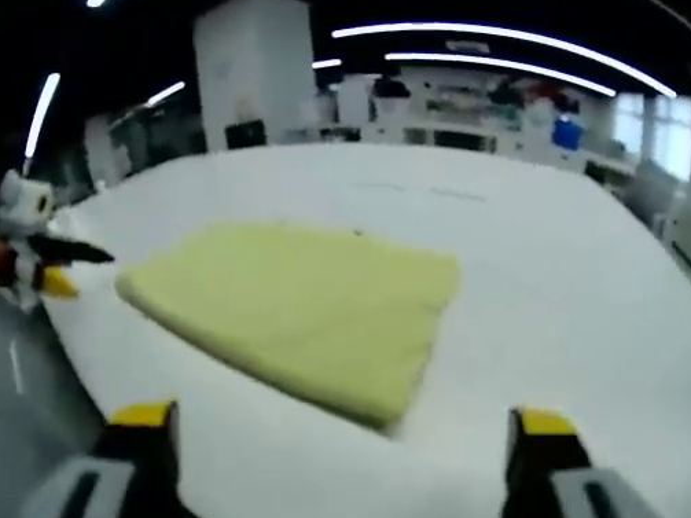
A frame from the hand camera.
(1) Which has the larger depth value, the surface at column 341, row 29 or the surface at column 386, row 187? Format: JSON
Solution: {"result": "surface at column 341, row 29"}
(2) What's the depth to the surface at column 124, row 110, in meters? Format: JSON
Solution: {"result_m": 3.65}
(3) Quick check: how far is the surface at column 401, row 224 from the surface at column 274, row 143, in meters? Format: JSON
Solution: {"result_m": 2.90}
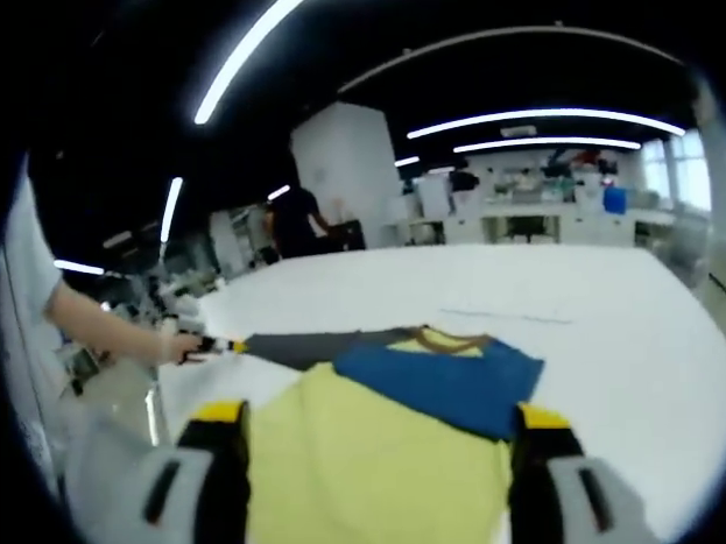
(4) Which has the larger depth value, the surface at column 557, row 360 or the surface at column 374, row 218? Format: JSON
Solution: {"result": "surface at column 374, row 218"}
(5) What's the depth to the surface at column 305, row 170, in meters? Format: JSON
Solution: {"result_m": 3.27}
(6) Quick check: how far is the surface at column 322, row 278 from the surface at column 175, row 380, in meters? Format: JSON
Solution: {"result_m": 0.71}
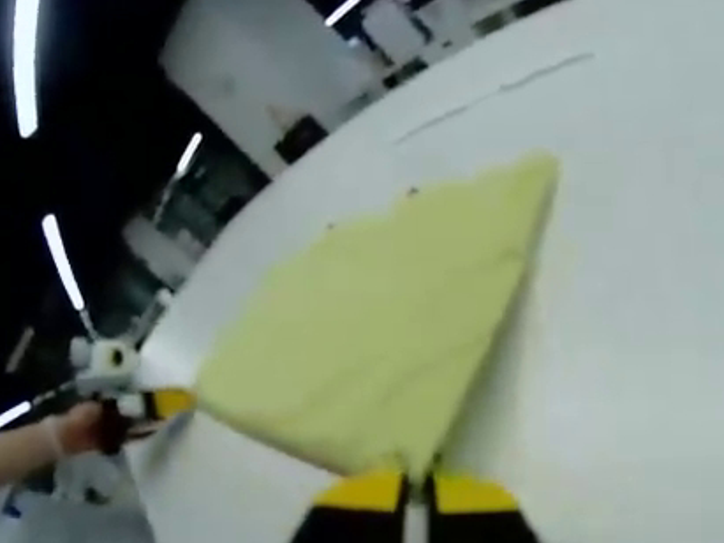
(7) Which has the larger depth value, the surface at column 434, row 461 or the surface at column 219, row 379? Format: JSON
Solution: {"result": "surface at column 219, row 379"}
(8) What's the depth to the surface at column 302, row 46, in meters? Format: JSON
Solution: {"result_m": 2.86}
(9) Quick check: how far is the surface at column 219, row 379 from the surface at column 620, row 150, in meters? Format: JSON
Solution: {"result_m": 0.38}
